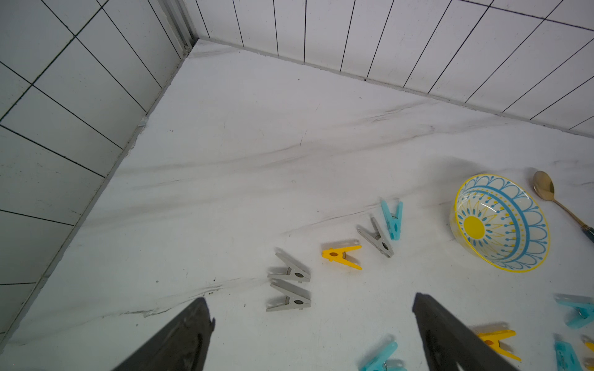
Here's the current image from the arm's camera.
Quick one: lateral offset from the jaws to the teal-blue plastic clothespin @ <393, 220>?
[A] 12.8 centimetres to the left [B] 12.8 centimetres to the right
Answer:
[B]
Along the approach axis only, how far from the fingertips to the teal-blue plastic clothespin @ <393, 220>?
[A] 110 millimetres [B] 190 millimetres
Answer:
[B]
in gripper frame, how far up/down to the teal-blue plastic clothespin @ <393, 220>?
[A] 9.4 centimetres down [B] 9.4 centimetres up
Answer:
[A]
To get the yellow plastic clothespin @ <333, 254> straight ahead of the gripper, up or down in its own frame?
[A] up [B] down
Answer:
[B]
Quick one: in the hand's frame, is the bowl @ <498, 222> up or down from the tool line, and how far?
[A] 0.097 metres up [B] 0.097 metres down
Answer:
[B]
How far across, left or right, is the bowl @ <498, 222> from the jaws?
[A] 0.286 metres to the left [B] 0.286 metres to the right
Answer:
[B]
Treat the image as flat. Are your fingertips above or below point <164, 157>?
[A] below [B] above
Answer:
[A]
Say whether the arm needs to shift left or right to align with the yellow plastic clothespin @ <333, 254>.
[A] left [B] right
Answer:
[B]
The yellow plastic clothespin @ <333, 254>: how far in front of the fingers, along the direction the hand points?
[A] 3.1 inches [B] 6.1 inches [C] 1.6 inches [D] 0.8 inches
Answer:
[B]
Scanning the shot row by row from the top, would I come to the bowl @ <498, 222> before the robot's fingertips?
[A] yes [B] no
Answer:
[A]
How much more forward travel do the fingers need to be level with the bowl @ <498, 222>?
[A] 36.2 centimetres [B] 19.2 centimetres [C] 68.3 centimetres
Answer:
[B]
